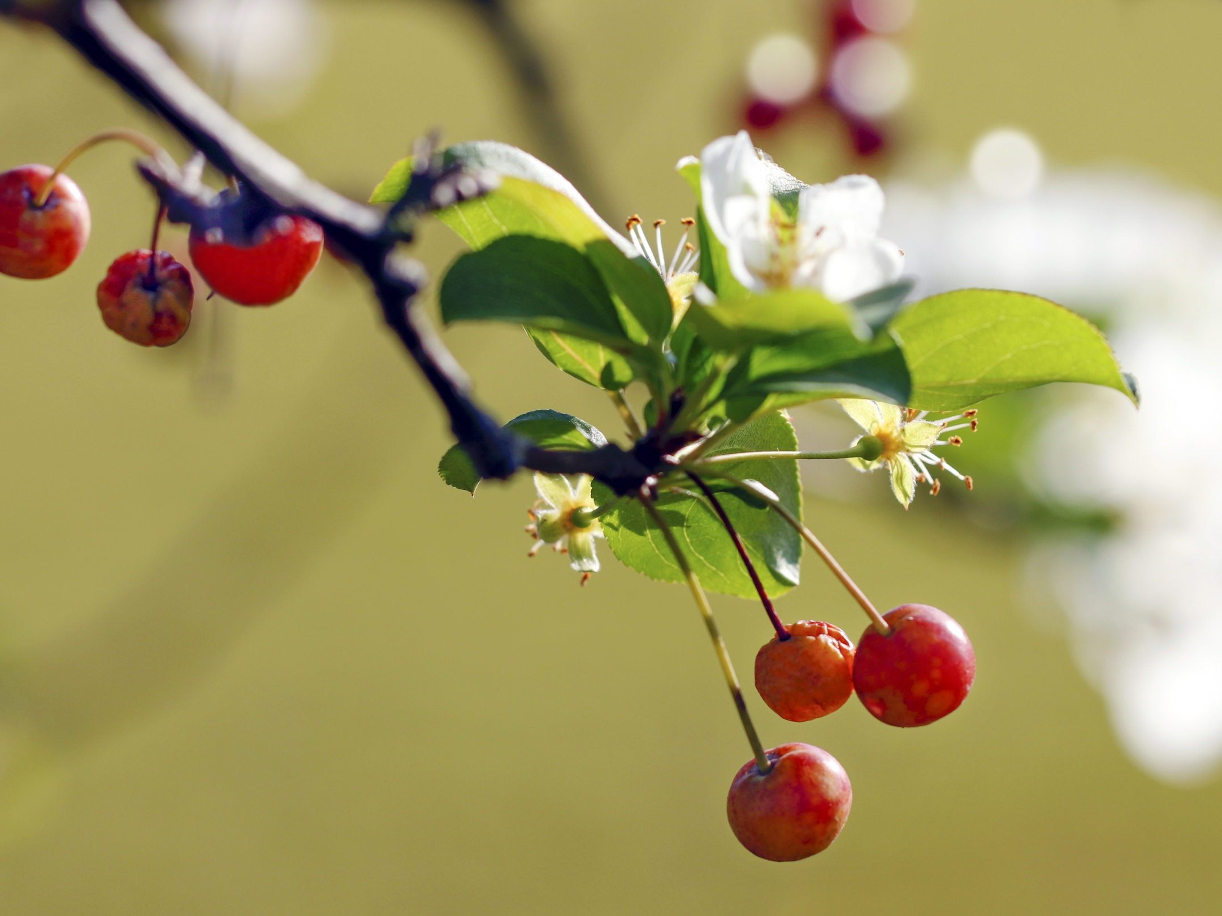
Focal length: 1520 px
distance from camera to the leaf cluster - 139 mm
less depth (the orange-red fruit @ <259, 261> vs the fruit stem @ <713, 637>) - the orange-red fruit
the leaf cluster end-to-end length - 62 mm
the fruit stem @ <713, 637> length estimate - 30 mm
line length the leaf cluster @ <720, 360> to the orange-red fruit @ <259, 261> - 40 mm
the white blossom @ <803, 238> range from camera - 134 mm
